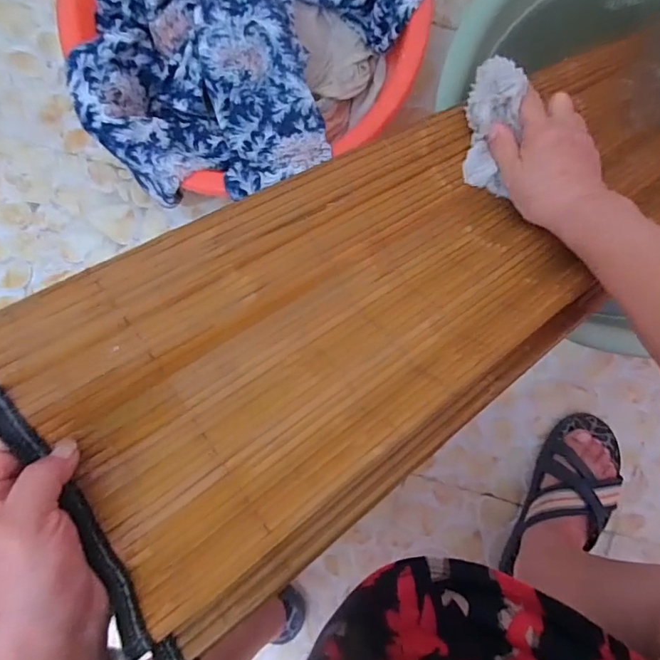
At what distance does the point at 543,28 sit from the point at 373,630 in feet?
2.12

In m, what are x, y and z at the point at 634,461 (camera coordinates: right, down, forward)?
(0.414, 0.179, 0.605)

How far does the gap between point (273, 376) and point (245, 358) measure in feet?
0.08

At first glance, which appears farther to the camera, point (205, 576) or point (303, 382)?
point (303, 382)

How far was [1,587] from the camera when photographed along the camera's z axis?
234 mm

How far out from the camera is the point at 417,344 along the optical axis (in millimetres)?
360

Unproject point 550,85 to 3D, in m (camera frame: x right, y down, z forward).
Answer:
(0.224, -0.246, 0.461)

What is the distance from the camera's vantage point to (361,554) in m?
0.66

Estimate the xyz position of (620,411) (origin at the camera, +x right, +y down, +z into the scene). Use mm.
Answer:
(395, 111, 607)

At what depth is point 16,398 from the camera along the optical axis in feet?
0.92

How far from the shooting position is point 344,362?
35.5cm

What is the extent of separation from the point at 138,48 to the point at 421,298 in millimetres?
423

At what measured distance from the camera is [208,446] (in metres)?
0.32

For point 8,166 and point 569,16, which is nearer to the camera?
point 569,16

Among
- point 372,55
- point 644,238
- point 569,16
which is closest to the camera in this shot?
point 644,238

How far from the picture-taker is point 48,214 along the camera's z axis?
0.67m

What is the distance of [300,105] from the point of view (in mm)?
527

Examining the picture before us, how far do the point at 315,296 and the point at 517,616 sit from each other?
311 millimetres

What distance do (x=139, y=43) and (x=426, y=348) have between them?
46.0cm

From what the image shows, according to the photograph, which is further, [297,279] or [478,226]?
[478,226]

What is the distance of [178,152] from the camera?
525mm

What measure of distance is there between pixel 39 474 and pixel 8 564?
0.147 feet

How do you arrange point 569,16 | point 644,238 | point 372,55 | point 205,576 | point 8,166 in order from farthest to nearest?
1. point 8,166
2. point 372,55
3. point 569,16
4. point 644,238
5. point 205,576
